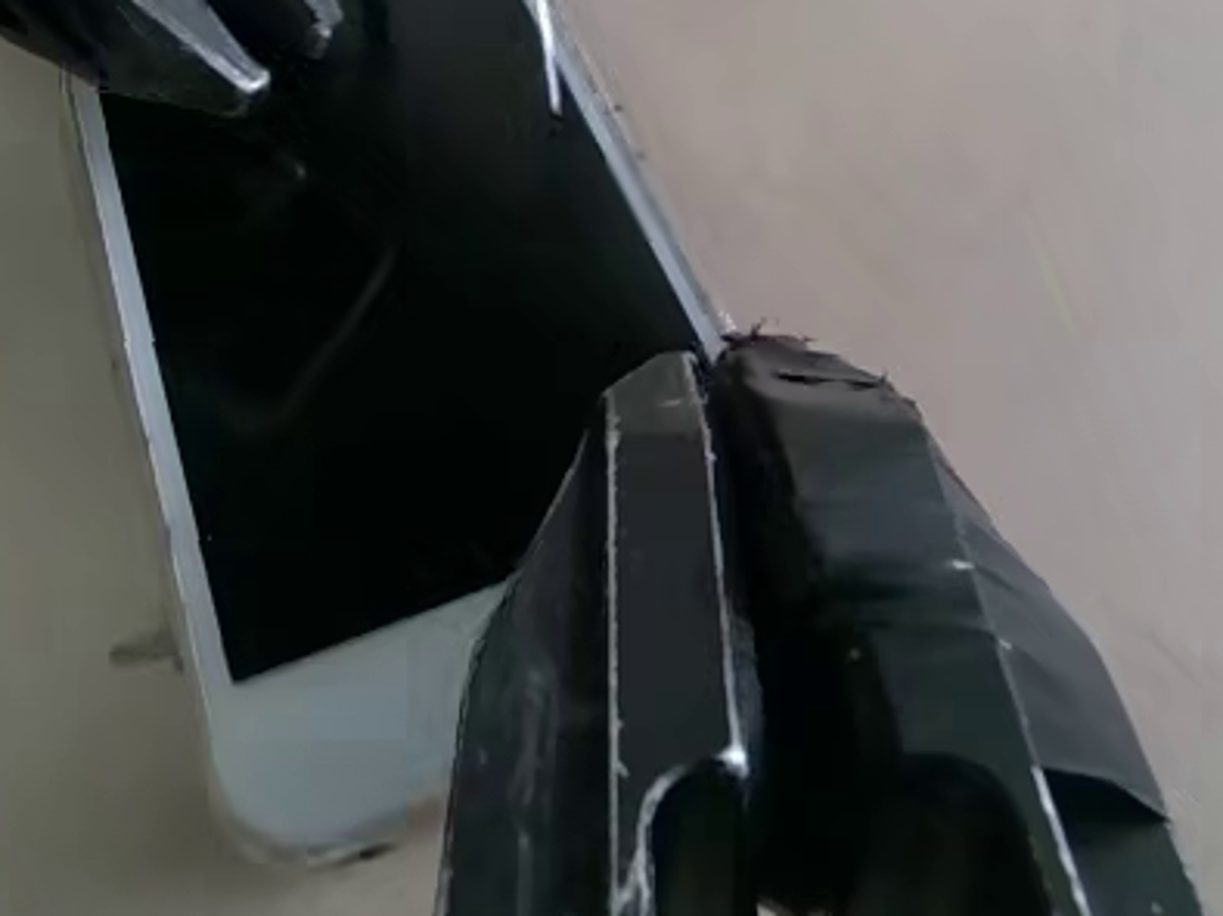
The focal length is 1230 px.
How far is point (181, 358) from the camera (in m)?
0.124
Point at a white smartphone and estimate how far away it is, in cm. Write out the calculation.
Position in the image: (380, 293)
Opposite edges: (130, 380), (687, 270)
Apparent size = √((687 - 130)² + (380 - 270)²) = 568 px
Actual size ≈ 5.8 cm
Depth = focal length · actual size / apparent size = 1230 · 5.8 / 568 = 12.6 cm
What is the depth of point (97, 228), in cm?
13.2
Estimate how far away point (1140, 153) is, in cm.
14.7
